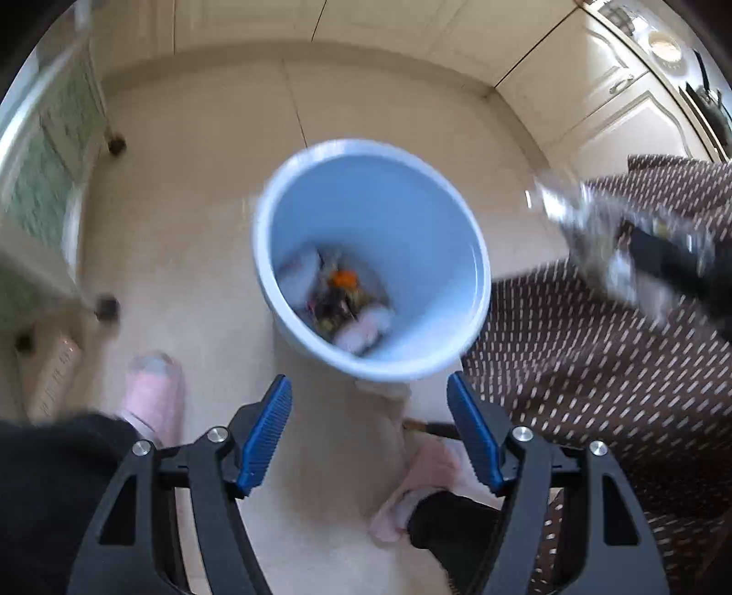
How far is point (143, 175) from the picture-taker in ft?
1.34

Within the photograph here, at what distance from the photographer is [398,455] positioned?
470 mm

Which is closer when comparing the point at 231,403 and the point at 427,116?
the point at 231,403

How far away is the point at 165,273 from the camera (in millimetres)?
400

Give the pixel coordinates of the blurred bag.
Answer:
(581, 215)

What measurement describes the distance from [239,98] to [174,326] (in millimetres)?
590

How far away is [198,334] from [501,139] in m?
1.21

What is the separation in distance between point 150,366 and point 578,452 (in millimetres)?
499

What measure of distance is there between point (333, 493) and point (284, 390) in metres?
0.43

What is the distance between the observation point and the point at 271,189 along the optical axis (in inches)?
8.76

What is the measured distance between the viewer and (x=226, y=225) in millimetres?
458

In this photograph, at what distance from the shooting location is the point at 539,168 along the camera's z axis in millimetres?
913

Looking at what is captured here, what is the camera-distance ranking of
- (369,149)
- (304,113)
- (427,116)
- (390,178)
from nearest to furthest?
(369,149) → (390,178) → (304,113) → (427,116)

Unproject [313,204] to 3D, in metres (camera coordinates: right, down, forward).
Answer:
(-0.065, -0.120, 0.314)

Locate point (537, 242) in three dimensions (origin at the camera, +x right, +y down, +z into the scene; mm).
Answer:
(563, -212, 801)

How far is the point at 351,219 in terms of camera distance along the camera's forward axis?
0.38m

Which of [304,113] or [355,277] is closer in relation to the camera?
[355,277]

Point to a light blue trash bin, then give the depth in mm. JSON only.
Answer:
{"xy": [439, 220], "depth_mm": 331}

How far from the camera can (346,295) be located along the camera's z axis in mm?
427
